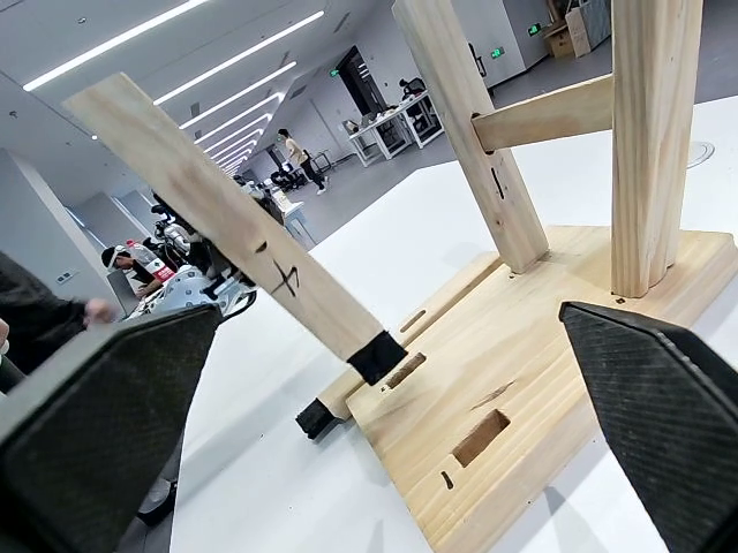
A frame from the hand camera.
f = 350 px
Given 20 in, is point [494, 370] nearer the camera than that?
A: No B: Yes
B
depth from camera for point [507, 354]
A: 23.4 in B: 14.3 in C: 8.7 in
C
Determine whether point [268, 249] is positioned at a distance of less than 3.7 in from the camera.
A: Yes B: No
B
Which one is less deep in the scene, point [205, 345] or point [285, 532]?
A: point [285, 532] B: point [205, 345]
B
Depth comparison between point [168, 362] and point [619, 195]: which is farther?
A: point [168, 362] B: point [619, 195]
B
